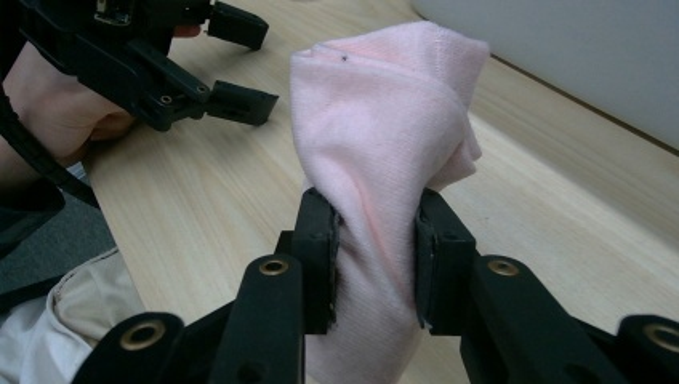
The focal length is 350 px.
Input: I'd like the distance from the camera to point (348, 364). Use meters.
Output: around 0.087m
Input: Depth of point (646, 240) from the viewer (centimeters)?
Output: around 15.0cm
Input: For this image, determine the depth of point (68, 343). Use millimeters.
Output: around 224mm
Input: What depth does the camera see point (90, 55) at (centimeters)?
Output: around 17.1cm
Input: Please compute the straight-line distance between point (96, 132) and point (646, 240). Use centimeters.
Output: around 31.5cm
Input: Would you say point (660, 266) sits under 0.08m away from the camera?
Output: no
